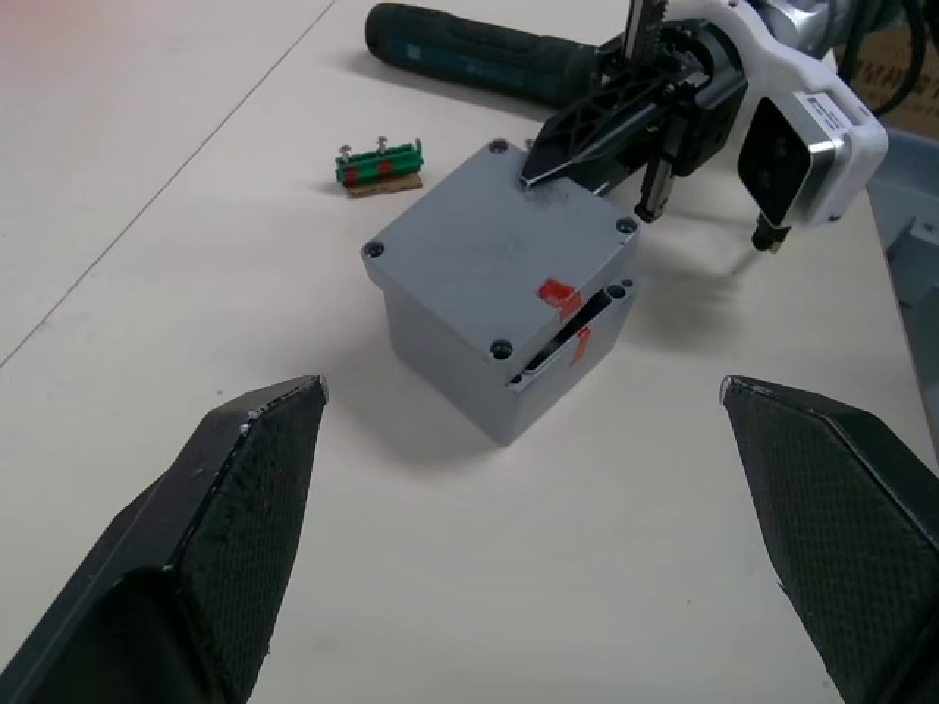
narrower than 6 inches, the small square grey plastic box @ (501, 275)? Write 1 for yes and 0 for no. 1
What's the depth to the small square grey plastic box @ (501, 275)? 0.200 meters, roughly.
